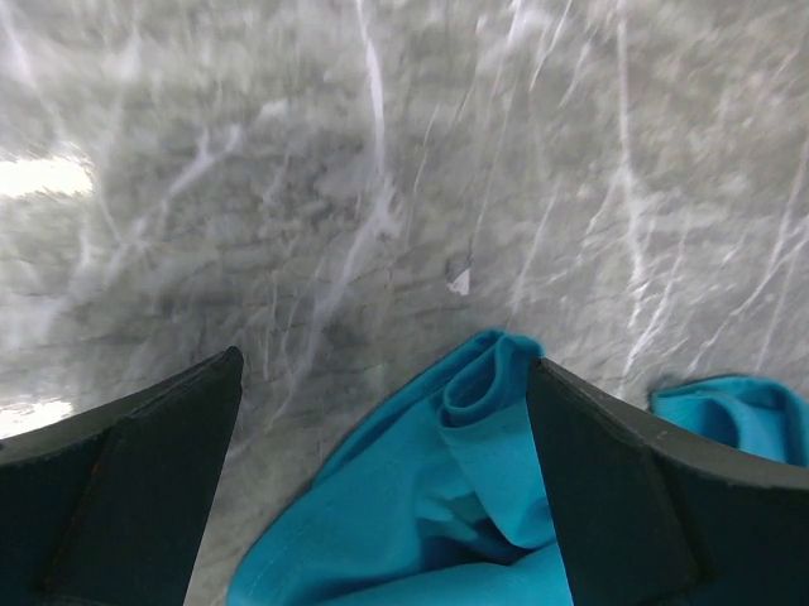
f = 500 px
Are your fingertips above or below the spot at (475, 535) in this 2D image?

above

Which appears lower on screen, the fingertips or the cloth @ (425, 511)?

the cloth @ (425, 511)

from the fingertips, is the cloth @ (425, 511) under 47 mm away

no

